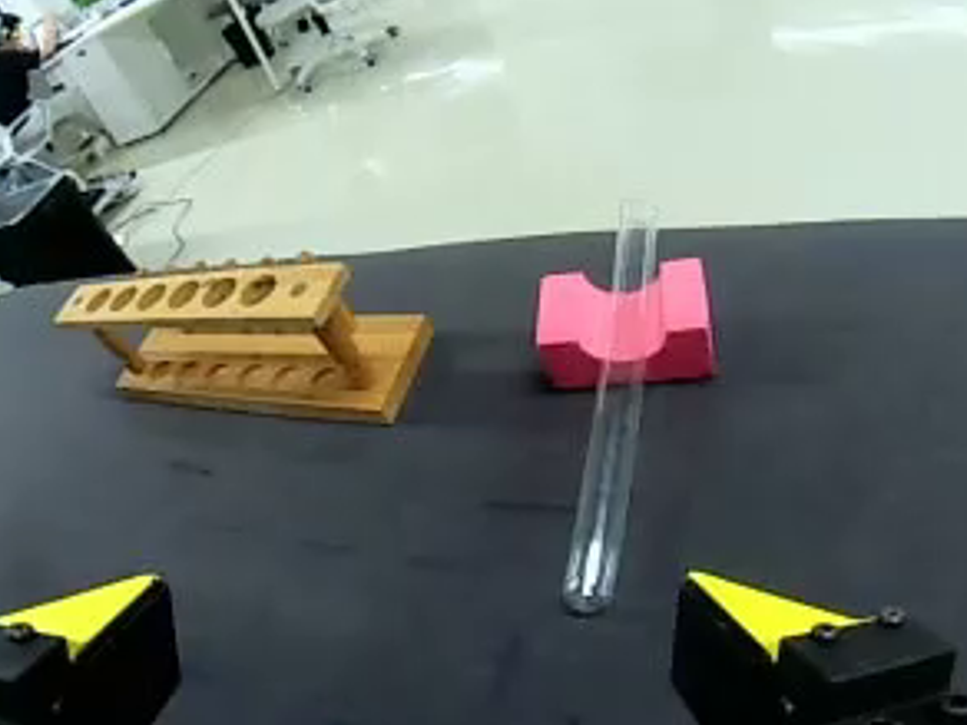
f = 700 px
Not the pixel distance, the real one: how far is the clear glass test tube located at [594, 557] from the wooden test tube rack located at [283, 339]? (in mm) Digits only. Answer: 240
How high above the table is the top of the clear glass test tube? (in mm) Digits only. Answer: 36
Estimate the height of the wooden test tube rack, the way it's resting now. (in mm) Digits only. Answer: 85
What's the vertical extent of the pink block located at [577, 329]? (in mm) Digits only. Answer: 40
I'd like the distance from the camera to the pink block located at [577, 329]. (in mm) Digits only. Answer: 319
